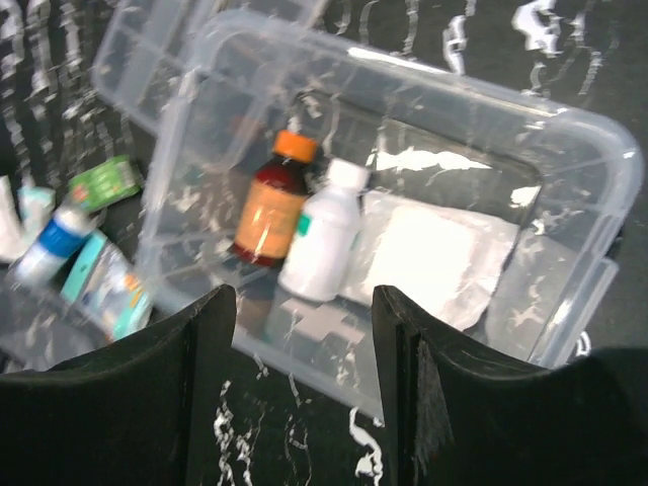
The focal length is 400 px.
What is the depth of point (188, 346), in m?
0.095
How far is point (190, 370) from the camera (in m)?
0.096
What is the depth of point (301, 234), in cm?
28.4
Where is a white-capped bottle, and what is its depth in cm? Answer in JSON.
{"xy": [68, 228], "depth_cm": 36.0}
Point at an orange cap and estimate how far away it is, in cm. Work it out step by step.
Pixel: (294, 146)
Edges: (275, 140), (315, 153)
Apparent size = √((315 - 275)² + (153 - 140)²) = 42 px
Actual size ≈ 3.0 cm
Distance = focal length · actual size / apparent size = 400 · 3.0 / 42 = 28.6 cm
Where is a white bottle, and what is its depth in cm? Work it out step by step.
Pixel: (329, 223)
Edges: (304, 298), (350, 163)
Apparent size = √((350 - 304)² + (298 - 163)²) = 143 px
Actual size ≈ 10.0 cm
Distance = focal length · actual size / apparent size = 400 · 10.0 / 143 = 28.0 cm
